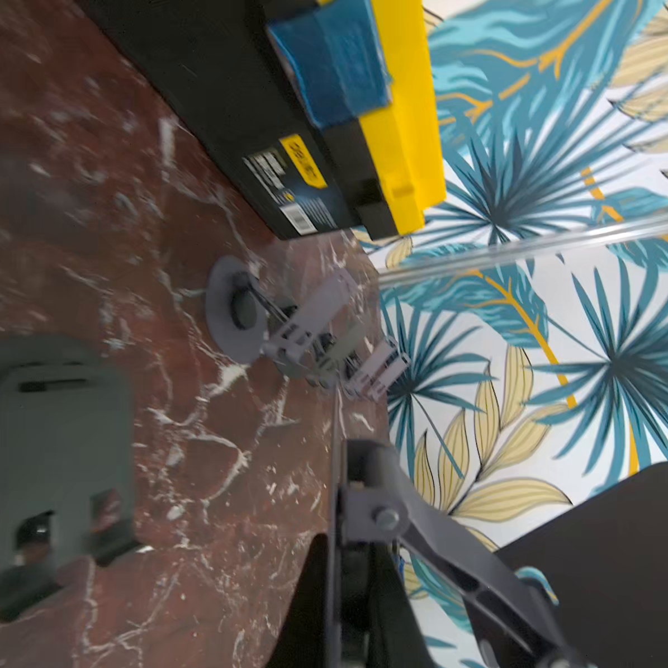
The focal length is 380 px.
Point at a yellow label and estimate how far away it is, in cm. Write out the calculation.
Location: (294, 145)
Endpoints: (288, 136), (319, 188)
Size in the image = √((319 - 288)² + (188 - 136)²) = 61 px
Actual size ≈ 5.0 cm
Distance from the camera = focal length × actual size / size in the image = 380 × 5.0 / 61 = 31.1 cm
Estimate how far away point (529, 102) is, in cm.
50.3
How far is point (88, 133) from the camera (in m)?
0.21
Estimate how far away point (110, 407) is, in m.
0.18
